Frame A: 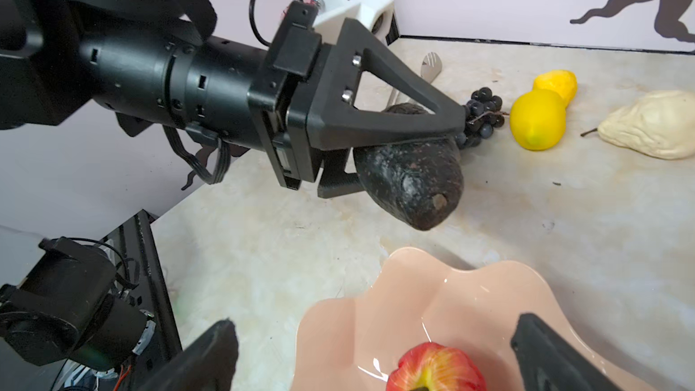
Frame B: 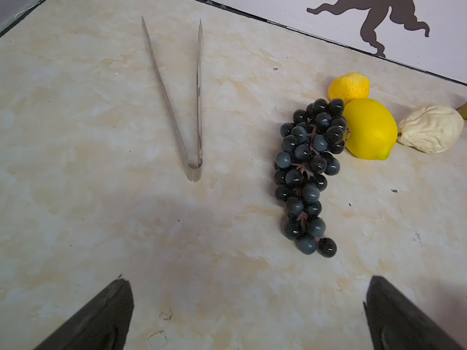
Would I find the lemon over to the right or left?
Right.
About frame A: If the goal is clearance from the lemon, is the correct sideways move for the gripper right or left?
Left.
